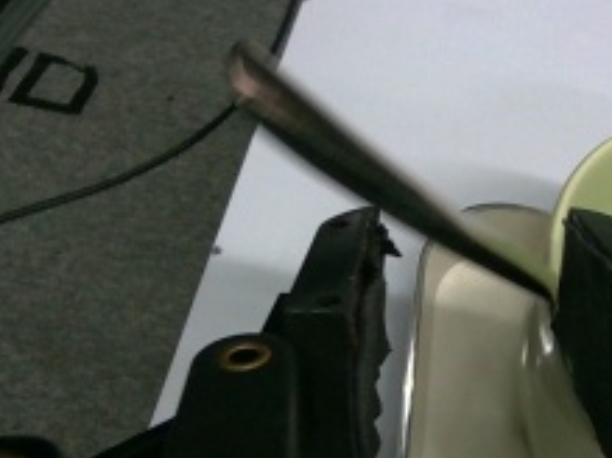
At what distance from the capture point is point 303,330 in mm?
78

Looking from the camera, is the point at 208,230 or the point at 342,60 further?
the point at 208,230

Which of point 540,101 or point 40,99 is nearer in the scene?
point 540,101

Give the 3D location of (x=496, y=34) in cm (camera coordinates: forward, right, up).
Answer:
(25.4, 8.2, 8.4)

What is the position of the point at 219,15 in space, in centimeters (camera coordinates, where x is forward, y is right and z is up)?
(115.1, -15.1, 38.7)

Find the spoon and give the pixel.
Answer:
[370,168]

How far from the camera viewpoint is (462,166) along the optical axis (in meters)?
0.211

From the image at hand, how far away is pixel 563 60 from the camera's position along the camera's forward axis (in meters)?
0.249

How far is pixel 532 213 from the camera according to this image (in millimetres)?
180

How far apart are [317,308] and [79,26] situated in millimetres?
1142

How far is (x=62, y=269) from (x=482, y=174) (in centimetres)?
75.2

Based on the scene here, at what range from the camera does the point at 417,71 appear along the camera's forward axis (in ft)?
0.773

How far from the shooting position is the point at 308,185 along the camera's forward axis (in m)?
0.200

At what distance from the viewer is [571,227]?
93 mm

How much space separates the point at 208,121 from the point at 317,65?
0.806 meters

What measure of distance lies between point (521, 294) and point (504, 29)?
0.134 m

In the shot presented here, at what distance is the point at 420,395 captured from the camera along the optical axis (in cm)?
15.9

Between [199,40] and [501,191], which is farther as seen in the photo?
[199,40]
